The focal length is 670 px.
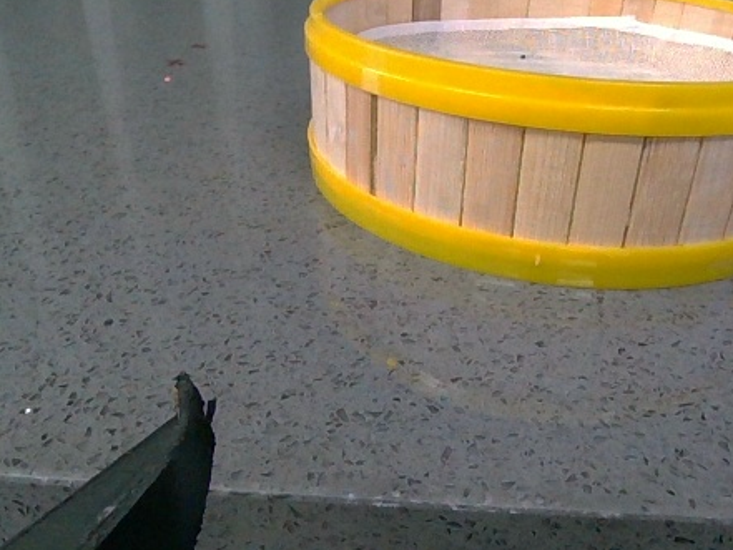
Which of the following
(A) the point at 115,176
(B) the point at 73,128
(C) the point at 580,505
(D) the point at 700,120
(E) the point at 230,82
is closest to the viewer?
(C) the point at 580,505

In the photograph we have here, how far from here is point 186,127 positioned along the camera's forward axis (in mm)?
344

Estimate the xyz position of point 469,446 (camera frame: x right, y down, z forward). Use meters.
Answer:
(0.025, 0.041, 0.155)

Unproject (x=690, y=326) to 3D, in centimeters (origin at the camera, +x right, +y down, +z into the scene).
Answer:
(9.9, 1.6, 19.5)

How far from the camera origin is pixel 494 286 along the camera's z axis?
8.44 inches

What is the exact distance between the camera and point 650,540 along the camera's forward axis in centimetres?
13.9

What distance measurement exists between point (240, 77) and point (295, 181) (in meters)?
0.171

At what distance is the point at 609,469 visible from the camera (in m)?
0.148

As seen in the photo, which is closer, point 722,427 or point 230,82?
point 722,427

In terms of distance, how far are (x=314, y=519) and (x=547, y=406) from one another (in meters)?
0.064

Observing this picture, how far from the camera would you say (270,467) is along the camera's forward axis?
5.95 inches

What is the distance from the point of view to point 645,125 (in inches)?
7.14

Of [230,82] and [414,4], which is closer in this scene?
[414,4]

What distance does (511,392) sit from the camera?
17.0 cm

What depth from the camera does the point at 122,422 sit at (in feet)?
0.537

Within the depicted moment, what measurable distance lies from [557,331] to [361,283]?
0.064 metres

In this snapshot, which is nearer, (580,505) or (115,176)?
(580,505)

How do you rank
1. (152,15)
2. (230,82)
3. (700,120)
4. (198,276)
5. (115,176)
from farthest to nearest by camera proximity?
(152,15), (230,82), (115,176), (198,276), (700,120)

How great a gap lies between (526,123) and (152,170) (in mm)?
176

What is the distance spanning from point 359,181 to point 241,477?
12.1cm

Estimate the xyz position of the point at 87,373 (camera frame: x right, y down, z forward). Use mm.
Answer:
(-73, 26, 179)

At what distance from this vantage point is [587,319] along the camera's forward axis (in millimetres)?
198

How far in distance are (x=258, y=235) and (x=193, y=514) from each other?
6.26 inches
